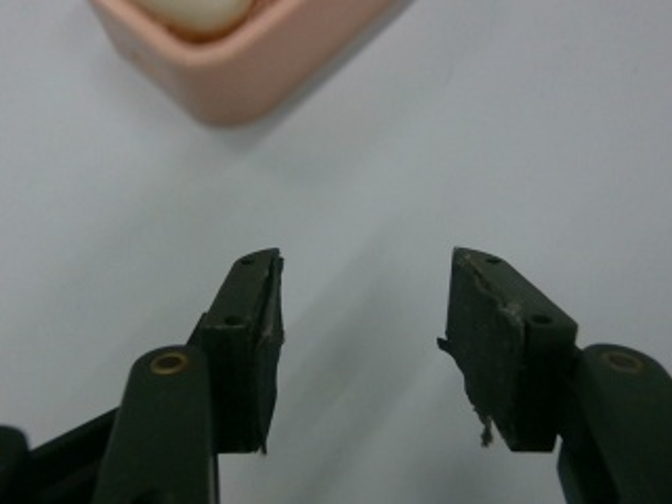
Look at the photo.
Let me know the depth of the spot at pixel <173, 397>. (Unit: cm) 6
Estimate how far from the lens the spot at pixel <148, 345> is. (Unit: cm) 15
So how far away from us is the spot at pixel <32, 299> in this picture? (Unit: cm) 15
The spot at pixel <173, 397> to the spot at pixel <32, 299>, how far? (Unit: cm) 12
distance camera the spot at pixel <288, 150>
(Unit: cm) 17
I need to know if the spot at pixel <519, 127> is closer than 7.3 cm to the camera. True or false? False.
